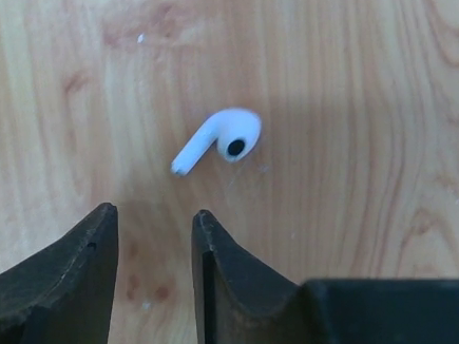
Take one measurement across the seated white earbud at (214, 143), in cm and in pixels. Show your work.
Real span ≈ 1.6 cm
Edge pixels: (199, 128), (233, 162)
Span in the image = √((233 - 199)² + (162 - 128)²) = 48 px
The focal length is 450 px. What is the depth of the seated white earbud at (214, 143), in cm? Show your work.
Distance = focal length × real span / span in the image = 450 × 1.6 / 48 = 15.0 cm
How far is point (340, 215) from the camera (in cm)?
15.5
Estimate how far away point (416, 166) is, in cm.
15.2
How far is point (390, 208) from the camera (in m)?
0.154
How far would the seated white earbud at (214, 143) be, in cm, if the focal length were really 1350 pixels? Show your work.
Distance = focal length × real span / span in the image = 1350 × 1.6 / 48 = 45.0 cm
